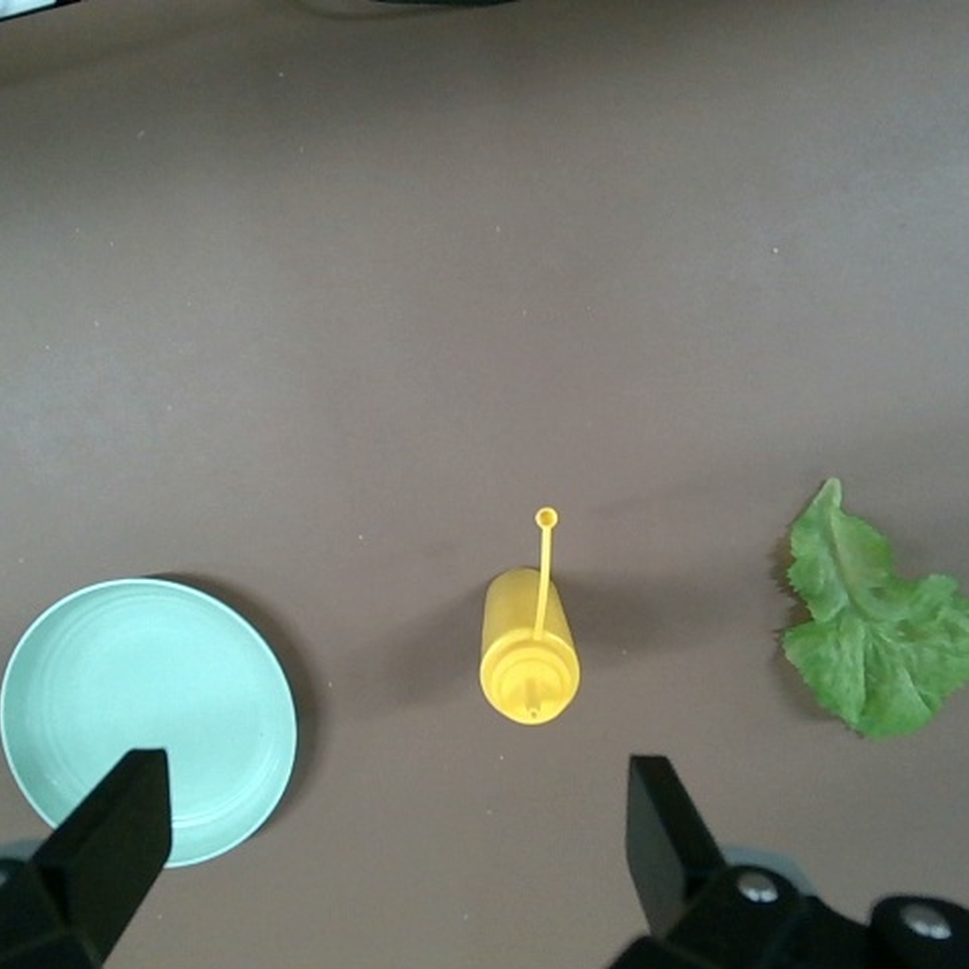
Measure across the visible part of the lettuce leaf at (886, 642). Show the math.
Physical size ≈ 13.8 cm
Opposite edges: (790, 559), (948, 695)
Size in pixels = √((948 − 790)² + (695 − 559)²) = 208 px
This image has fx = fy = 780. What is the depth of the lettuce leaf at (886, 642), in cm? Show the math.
Distance = focal length × physical size / size in pixels = 780 × 13.8 / 208 = 51.8 cm
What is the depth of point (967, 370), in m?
0.486
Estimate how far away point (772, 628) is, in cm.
51.0
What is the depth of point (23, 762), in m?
0.521
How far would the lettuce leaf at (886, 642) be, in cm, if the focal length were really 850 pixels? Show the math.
Distance = focal length × physical size / size in pixels = 850 × 13.8 / 208 = 56.4 cm
